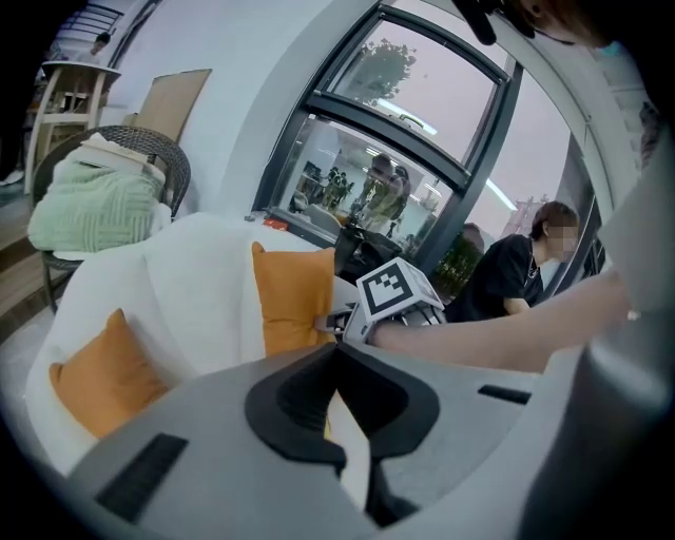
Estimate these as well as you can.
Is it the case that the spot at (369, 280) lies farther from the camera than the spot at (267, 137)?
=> no
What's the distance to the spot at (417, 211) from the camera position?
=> 811 mm
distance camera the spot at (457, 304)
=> 706 mm
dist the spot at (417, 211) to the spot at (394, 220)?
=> 137 mm
